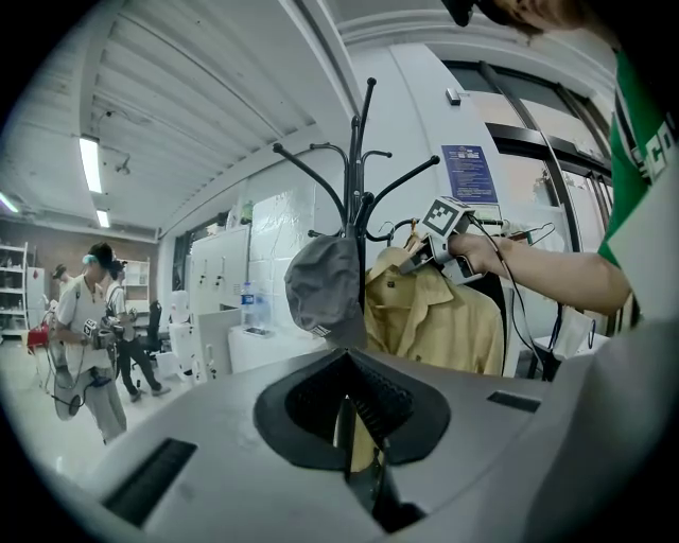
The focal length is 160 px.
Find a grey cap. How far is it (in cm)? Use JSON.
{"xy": [324, 286], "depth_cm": 30.2}
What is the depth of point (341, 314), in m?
0.280
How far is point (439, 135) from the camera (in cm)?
84.3
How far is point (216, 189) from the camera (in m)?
1.747
